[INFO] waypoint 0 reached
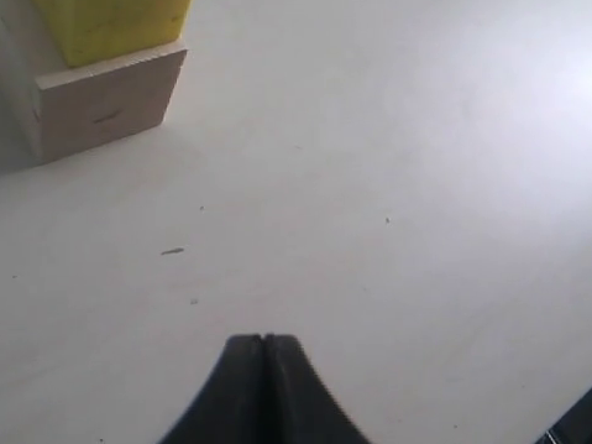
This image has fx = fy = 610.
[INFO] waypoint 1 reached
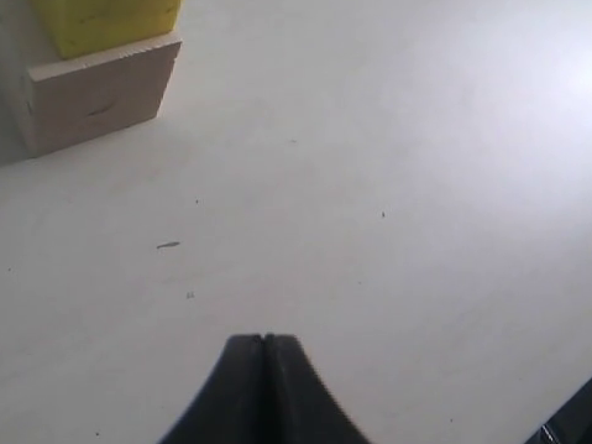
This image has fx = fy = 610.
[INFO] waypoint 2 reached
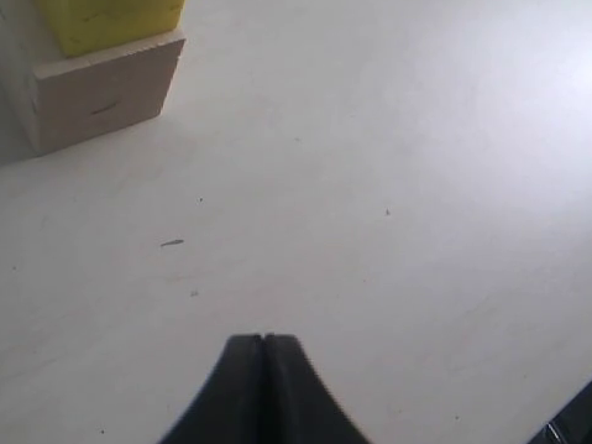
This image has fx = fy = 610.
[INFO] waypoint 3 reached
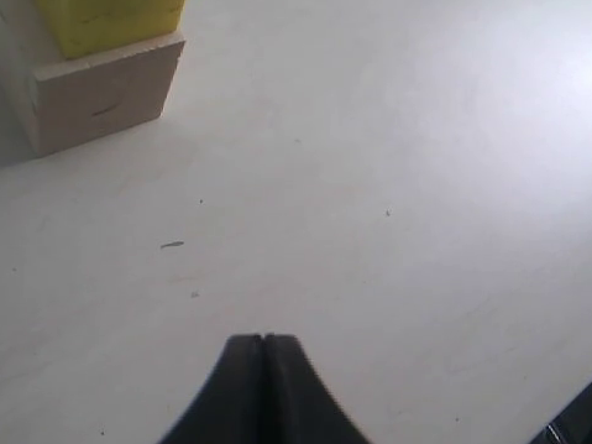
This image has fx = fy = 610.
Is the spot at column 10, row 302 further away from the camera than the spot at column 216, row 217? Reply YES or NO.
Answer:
NO
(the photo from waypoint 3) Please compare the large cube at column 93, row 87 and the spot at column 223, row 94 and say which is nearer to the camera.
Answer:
large cube at column 93, row 87
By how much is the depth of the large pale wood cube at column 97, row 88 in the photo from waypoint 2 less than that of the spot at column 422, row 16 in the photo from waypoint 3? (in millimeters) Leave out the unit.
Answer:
195
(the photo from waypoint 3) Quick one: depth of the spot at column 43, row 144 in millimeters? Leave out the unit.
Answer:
333
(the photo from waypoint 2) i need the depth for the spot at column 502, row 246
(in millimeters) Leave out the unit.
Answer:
449
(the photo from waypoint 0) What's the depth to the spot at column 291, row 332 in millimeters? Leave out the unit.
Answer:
368
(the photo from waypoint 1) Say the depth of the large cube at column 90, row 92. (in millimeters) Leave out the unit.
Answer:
311
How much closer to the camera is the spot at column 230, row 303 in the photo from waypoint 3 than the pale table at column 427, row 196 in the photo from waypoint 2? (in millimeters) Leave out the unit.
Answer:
83
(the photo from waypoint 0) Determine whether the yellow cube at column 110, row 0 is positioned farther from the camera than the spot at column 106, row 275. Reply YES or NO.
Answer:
NO
